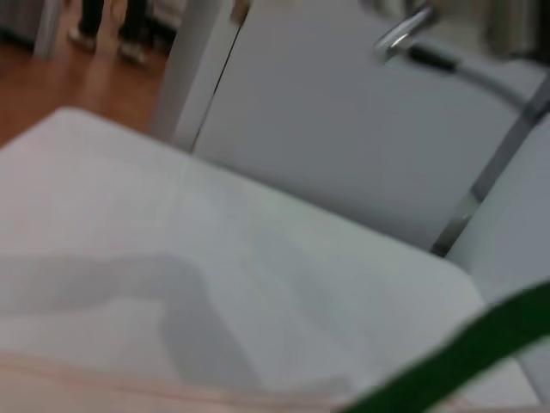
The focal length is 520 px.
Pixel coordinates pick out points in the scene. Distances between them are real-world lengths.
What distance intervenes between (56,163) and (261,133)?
0.257 metres

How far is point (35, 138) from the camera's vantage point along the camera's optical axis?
1.771 feet

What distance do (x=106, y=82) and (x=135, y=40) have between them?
441mm

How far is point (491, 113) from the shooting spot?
67.0cm

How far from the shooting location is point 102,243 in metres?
0.439

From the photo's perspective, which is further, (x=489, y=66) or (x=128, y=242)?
(x=489, y=66)

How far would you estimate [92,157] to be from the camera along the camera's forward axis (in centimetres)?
55.3

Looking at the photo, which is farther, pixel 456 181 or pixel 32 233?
pixel 456 181

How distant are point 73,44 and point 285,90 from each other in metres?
2.406

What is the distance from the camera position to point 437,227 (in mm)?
742

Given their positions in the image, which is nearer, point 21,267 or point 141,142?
point 21,267

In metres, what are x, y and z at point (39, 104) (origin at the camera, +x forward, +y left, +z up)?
(1.947, 0.895, 0.382)

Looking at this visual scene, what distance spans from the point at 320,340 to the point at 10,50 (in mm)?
2335

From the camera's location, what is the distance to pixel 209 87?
2.127 feet

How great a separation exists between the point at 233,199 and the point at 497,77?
1.177 feet

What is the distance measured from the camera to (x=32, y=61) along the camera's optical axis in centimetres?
226.2

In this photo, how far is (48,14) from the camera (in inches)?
90.94

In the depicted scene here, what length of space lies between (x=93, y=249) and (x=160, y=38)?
2.789 metres

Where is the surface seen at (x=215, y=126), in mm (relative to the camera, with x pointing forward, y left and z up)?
(668, 84, 104)

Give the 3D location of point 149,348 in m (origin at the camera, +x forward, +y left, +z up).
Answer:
(0.361, 0.091, -0.097)

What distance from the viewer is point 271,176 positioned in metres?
0.700
